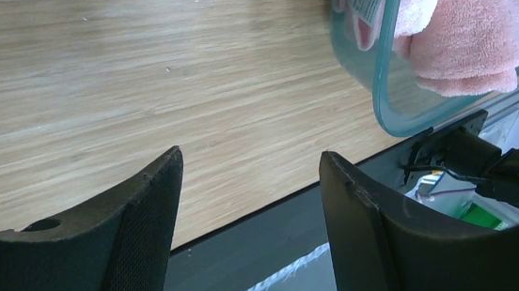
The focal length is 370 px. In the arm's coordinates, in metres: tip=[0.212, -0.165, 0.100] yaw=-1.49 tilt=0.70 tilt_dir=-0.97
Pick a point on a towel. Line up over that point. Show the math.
Towel: at (466, 53)
Spot straight below the gripper: (160, 72)
Offset right in the image ≈ 0.199 m
Offset up in the image ≈ -0.009 m, after correcting for the viewing angle (in raw pixels, the point is above the landing spot)
Image right, in the arm's axes = (cos(yaw), sin(yaw)) = (cos(-1.49), sin(-1.49)) = (0.081, -0.997)
Image up, in the arm's axes = (-sin(yaw), cos(yaw)) = (0.997, 0.081)
Move = offset right * image right + offset up * image up = 0.199 * (0.081, -0.997) + (-0.009) * (0.997, 0.081) = (0.007, -0.199) m
Goal = tip + move = (0.212, -0.165) + (0.007, -0.199) = (0.219, -0.364) m
Length of the move = sqrt(0.007^2 + (-0.199)^2) = 0.199 m
Lined up before moving (within 0.02 m)? 0.199 >= 0.02, so no
